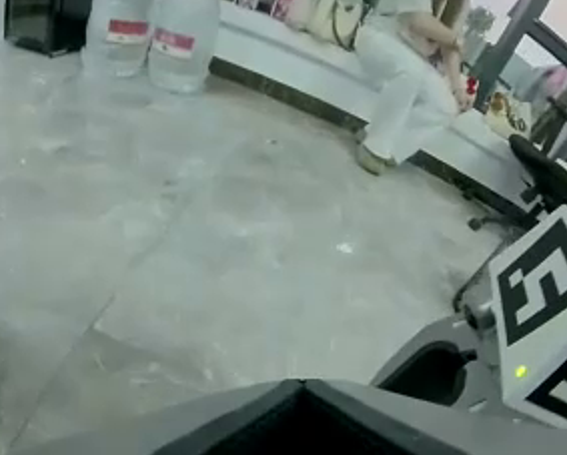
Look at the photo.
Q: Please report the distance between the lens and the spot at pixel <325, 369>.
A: about 22.0 inches
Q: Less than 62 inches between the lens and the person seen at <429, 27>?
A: yes
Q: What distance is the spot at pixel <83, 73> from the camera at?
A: about 44.4 inches
